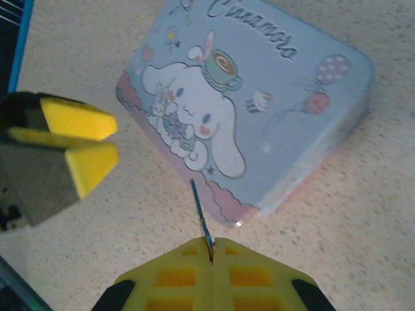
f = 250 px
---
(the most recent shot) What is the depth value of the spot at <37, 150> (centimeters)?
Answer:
Its depth is about 14.0 cm.
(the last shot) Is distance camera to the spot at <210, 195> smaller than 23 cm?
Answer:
Yes
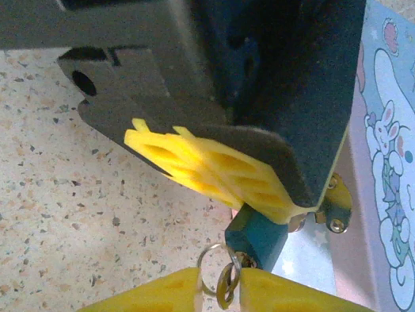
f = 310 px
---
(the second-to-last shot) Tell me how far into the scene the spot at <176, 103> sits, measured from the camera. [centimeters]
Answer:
The depth is 19.6 cm.
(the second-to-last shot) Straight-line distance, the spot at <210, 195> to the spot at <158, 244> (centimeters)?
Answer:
Looks like 15.1 cm.
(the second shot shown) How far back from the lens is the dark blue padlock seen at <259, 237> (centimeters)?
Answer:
Its depth is about 9.6 cm.
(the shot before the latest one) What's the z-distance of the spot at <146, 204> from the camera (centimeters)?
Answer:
Looks like 30.4 cm.
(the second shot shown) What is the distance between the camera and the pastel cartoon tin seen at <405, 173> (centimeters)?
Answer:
Maybe 13.0 cm.
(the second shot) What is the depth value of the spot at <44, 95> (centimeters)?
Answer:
I'd estimate 12.5 cm.
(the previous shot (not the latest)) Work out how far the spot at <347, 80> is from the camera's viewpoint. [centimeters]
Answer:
Estimated at 13.2 cm.
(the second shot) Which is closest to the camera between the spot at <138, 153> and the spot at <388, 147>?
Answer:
The nearer one is the spot at <138, 153>.
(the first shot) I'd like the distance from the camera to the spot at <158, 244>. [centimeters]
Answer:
Its depth is about 28.8 cm.
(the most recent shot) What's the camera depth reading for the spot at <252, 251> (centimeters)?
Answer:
9.4 cm, roughly.
